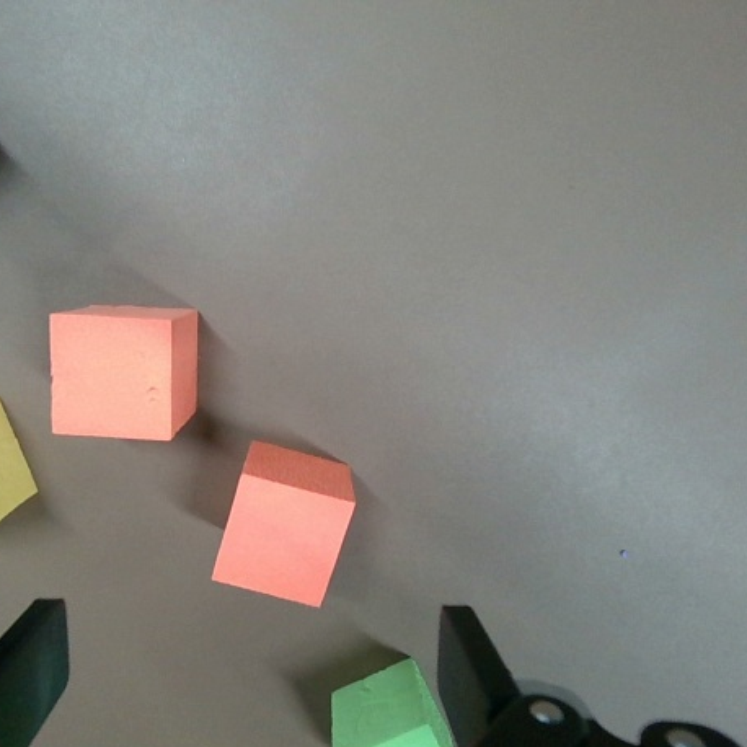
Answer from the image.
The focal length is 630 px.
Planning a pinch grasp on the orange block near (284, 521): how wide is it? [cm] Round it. 6
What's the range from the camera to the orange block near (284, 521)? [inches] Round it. 13
